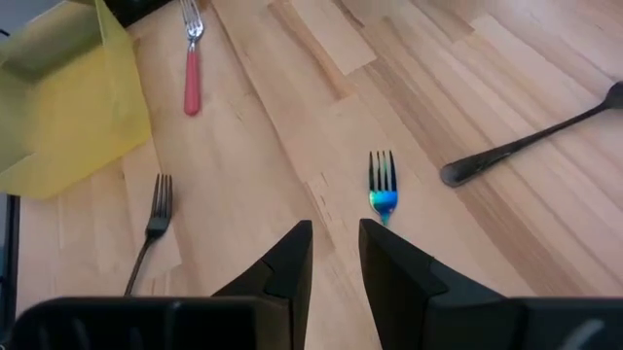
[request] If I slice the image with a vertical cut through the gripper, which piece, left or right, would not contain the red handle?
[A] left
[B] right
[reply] B
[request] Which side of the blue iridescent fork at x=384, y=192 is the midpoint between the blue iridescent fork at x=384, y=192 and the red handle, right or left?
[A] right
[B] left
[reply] B
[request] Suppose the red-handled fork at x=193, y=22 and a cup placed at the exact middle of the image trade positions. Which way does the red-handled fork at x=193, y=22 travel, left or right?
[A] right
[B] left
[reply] A
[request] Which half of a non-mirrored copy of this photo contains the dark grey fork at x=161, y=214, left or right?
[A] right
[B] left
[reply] B
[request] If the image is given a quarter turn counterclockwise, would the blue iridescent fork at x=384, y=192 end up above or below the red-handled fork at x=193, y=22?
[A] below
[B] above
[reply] B
